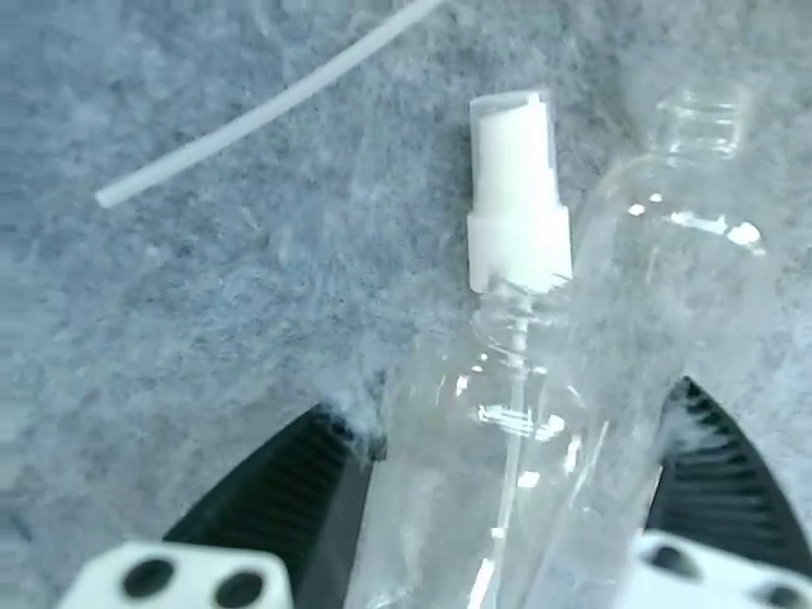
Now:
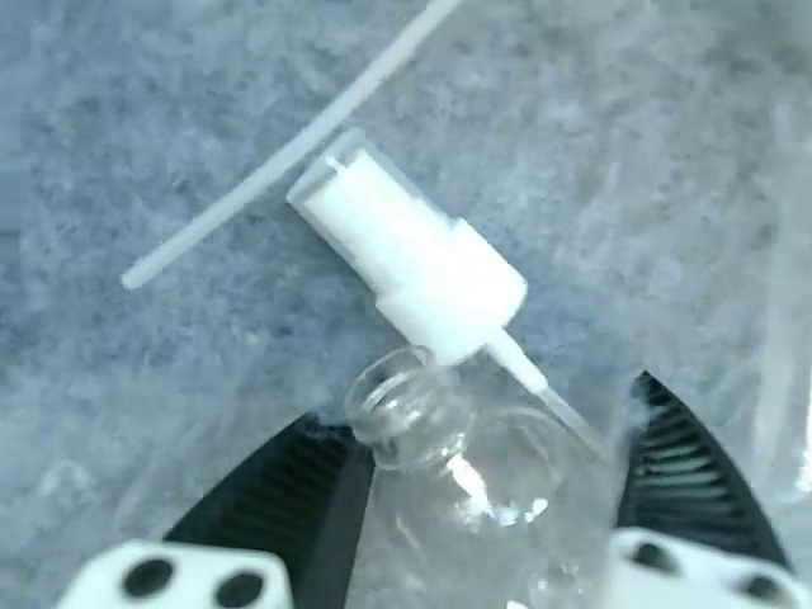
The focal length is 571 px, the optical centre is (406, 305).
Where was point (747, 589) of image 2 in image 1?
on the gripper
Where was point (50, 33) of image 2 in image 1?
out of view
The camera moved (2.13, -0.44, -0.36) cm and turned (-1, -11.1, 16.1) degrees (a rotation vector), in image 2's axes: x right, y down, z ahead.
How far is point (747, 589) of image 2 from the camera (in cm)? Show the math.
Same point in image 1: it moves with the camera, so can't triangulate
Estimated depth ≈ 6.9 cm
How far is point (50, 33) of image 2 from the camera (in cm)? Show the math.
Same point in image 1: out of view, so can't triangulate
Estimated depth ≈ 9.5 cm
